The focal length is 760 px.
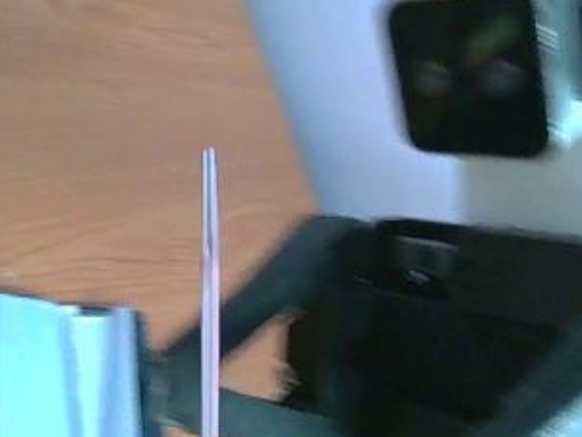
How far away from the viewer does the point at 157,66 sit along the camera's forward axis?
66.3 cm

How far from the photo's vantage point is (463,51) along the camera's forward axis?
18.1cm

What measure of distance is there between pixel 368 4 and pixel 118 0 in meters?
0.34

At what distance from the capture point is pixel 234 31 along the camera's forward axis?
83.2cm

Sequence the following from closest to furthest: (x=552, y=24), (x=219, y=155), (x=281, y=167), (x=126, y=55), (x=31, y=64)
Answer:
(x=552, y=24) < (x=31, y=64) < (x=126, y=55) < (x=219, y=155) < (x=281, y=167)

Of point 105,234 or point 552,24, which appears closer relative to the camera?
point 552,24

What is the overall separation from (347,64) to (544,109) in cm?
73.1

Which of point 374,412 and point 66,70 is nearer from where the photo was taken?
point 374,412

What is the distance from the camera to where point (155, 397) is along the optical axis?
159 mm

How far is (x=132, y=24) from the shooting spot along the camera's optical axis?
2.133ft

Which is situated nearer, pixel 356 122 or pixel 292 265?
pixel 292 265

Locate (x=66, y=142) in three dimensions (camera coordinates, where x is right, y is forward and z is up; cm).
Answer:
(-15.9, 52.1, 5.4)

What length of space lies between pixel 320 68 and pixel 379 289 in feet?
2.35

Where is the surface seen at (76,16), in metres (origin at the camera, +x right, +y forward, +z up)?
(-0.170, 0.581, 0.160)

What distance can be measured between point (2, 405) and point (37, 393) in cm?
2.7

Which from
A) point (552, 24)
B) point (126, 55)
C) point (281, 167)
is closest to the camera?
point (552, 24)

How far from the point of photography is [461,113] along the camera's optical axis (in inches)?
7.42

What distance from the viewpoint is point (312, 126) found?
91.1 centimetres

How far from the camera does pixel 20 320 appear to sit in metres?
0.41

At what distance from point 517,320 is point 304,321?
0.177 ft

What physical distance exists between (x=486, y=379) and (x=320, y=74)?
2.422 feet

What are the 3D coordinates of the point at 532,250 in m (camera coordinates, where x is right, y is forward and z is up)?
(0.054, 0.180, -0.007)

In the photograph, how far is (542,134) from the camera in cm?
17.8
